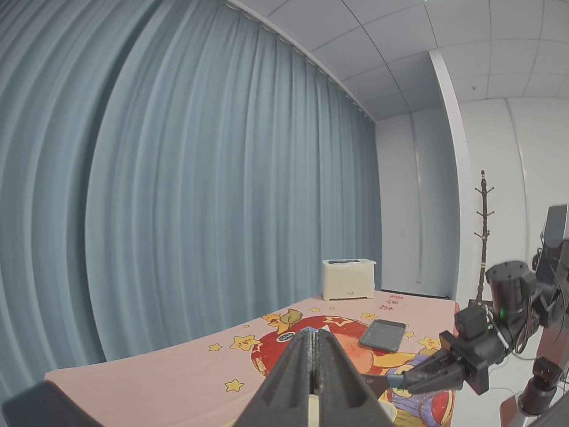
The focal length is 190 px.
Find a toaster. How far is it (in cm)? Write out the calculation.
Location: (346, 277)
Edges: (322, 280), (373, 278)
Apparent span = √((373 - 322)² + (280 - 278)²) = 51 px
True span ≈ 22.0 cm
Distance from the camera = focal length · true span / apparent span = 190 · 22.0 / 51 = 82.0 cm
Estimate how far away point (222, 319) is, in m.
1.00
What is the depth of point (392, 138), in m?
2.70
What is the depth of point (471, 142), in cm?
188.4
